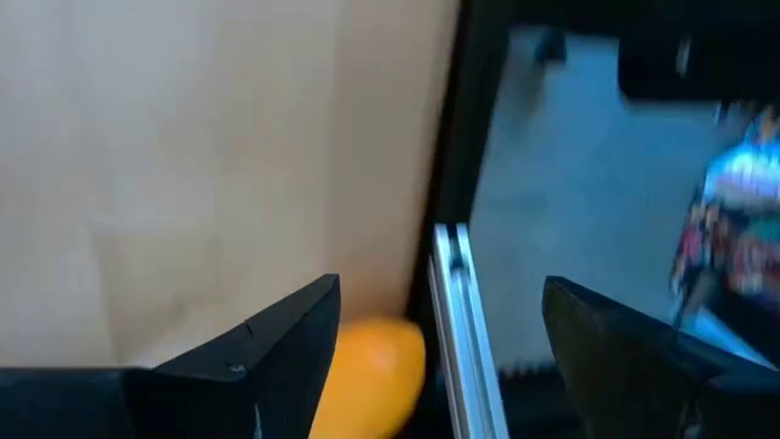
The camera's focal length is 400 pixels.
What is the Euclidean distance from the gripper fingertips to the lemon at [365, 374] in centimetres?
Answer:
10.6 cm.
